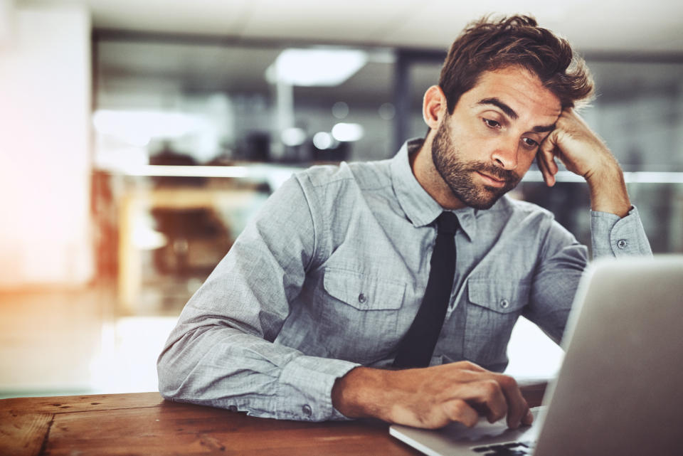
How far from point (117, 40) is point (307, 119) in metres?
3.94

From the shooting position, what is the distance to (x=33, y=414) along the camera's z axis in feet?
2.79

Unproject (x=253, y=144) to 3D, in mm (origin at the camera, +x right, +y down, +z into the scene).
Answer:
(-824, -781, 5445)

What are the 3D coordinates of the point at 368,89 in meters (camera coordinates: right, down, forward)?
(0.32, -1.65, 6.93)

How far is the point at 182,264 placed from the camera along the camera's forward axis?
4.62m

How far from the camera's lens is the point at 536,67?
1257 millimetres

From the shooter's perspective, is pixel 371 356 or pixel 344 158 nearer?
pixel 371 356

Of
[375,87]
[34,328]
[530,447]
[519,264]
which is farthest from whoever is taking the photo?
[375,87]

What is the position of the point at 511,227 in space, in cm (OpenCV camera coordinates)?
(40, 0, 138)

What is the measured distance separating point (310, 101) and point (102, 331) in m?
4.39

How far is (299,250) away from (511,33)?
2.25ft

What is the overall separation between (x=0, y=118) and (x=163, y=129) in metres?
1.99

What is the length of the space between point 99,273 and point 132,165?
0.88 m

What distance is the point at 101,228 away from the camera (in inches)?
168

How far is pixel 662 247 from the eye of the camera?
18.5 feet

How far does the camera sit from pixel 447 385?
0.73 meters

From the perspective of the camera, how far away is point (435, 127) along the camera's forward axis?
1.39m

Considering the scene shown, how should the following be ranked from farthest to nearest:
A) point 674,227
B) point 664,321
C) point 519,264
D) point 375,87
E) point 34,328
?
1. point 375,87
2. point 674,227
3. point 34,328
4. point 519,264
5. point 664,321

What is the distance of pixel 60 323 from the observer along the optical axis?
4.04 metres

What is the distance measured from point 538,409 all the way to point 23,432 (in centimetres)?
72

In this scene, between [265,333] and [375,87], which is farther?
[375,87]

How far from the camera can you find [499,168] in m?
1.25

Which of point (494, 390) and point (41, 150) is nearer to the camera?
point (494, 390)
